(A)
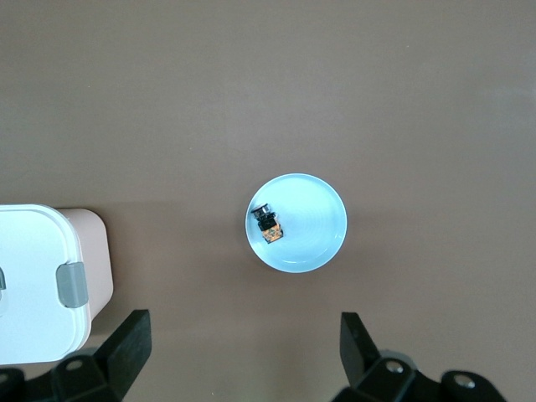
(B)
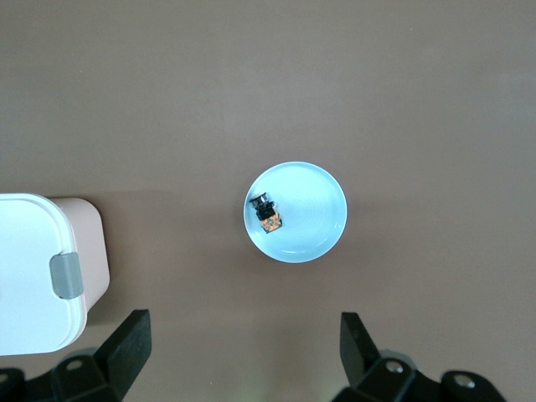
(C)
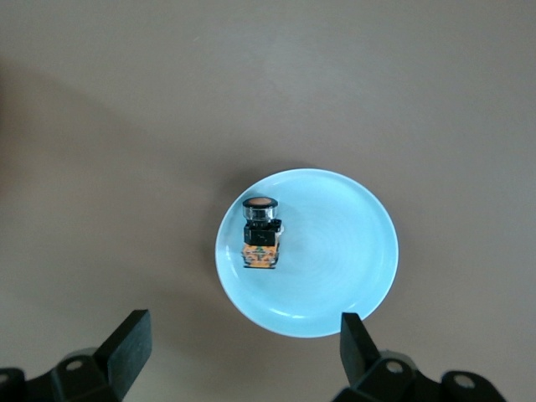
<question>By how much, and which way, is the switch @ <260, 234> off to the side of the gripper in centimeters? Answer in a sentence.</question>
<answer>Measured sideways from the fingers, the position of the switch @ <260, 234> is 0.4 cm right.</answer>
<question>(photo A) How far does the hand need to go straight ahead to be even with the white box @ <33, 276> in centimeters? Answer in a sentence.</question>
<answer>The remaining forward travel before the fingers are even with the white box @ <33, 276> is 29.0 cm.</answer>
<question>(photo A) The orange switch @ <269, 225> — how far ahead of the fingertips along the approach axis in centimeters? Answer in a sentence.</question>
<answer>For the fingertips to be even with the orange switch @ <269, 225>, the arm must advance 41.3 cm.</answer>
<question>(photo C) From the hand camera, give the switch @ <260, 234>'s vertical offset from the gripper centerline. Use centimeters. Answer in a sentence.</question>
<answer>In tool coordinates, the vertical delta from the gripper's pointing axis to the switch @ <260, 234> is 1.2 cm up.</answer>
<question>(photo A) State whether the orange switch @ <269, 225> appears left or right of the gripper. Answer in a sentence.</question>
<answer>To line up with the orange switch @ <269, 225>, the gripper must shift right.</answer>
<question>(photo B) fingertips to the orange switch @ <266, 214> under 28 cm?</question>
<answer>No</answer>
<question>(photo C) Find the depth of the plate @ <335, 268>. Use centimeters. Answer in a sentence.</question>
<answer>The plate @ <335, 268> appears at a camera distance of 34.6 cm.</answer>
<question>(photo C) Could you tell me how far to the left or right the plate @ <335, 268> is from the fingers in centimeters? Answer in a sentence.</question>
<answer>With respect to the gripper tips, the lateral displacement of the plate @ <335, 268> is 8.2 cm right.</answer>
